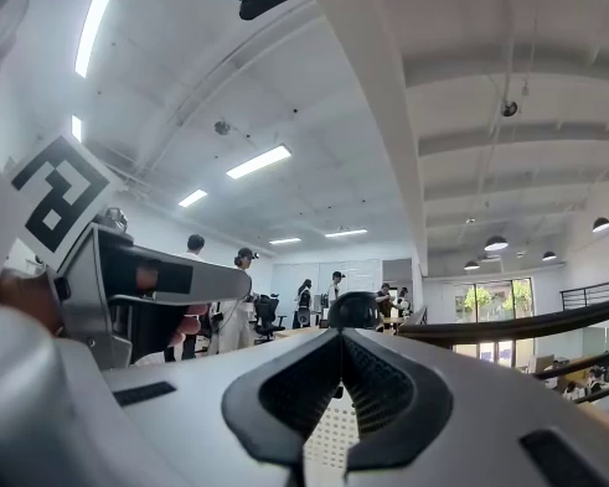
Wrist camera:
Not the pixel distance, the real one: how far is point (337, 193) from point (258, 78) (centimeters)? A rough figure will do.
336 cm.
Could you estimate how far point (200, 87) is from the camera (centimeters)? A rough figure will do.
202 cm.
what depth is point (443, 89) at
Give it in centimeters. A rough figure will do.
176 cm.
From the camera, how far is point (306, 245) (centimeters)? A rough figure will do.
697 cm.
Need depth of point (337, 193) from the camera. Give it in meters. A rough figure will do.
4.93 m.
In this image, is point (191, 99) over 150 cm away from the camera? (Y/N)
Y.
